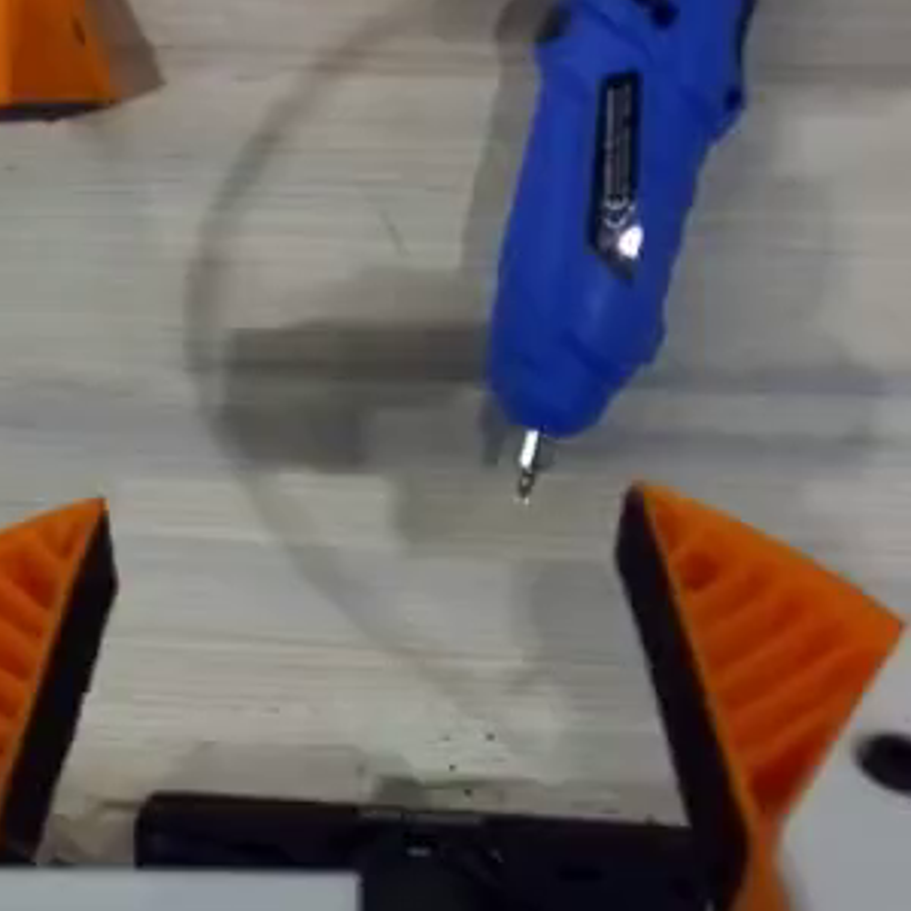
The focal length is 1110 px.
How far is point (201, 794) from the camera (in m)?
0.395
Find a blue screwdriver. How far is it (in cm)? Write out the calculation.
Pixel: (642, 34)
Edge pixels: (514, 192), (681, 227)
Size in the image = sqrt((681 - 514)^2 + (227 - 192)^2) = 171 px
True size: about 4.3 cm
Distance = focal length * true size / size in the image = 1110 * 4.3 / 171 = 27.9 cm
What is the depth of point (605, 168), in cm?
27.6
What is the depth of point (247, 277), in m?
0.336
